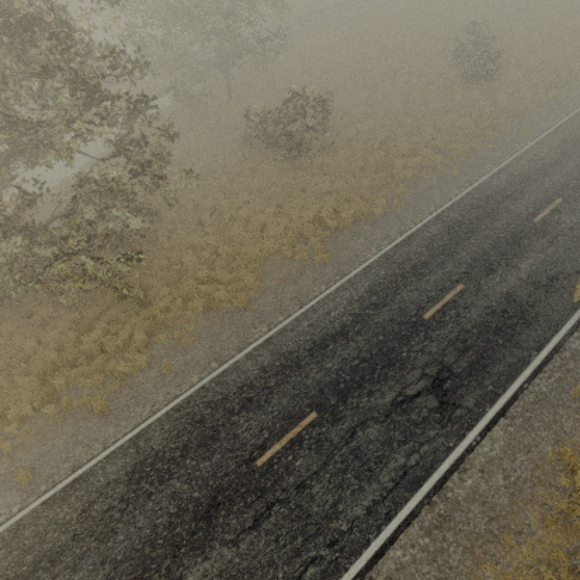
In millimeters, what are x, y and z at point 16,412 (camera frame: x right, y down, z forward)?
(-8673, 3953, 14693)

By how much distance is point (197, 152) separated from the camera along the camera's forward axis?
27922 mm

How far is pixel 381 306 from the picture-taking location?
52.1ft

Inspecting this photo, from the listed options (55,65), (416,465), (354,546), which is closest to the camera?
(354,546)

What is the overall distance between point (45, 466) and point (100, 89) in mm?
10796

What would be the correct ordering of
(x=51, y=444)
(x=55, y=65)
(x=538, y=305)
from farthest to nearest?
(x=538, y=305) > (x=51, y=444) > (x=55, y=65)

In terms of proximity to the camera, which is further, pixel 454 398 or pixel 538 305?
pixel 538 305

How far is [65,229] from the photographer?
16.0m

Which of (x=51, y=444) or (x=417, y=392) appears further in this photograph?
(x=51, y=444)

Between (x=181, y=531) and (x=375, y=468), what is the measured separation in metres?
5.17

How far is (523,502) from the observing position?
1050 centimetres

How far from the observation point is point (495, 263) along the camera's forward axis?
1671cm

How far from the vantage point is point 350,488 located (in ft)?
36.8

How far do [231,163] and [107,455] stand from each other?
1781 cm

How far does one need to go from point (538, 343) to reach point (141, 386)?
1305cm

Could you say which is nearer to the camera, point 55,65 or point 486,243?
point 55,65

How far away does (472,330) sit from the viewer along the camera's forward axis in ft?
47.5

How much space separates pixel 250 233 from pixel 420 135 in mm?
12352

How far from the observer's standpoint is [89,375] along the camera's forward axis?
51.6ft

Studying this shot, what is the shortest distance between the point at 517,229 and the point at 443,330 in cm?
662

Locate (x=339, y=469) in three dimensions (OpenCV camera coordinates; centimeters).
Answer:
(134, 482, 1161)

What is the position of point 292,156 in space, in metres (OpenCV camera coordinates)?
(0.26, -7.38, 25.84)
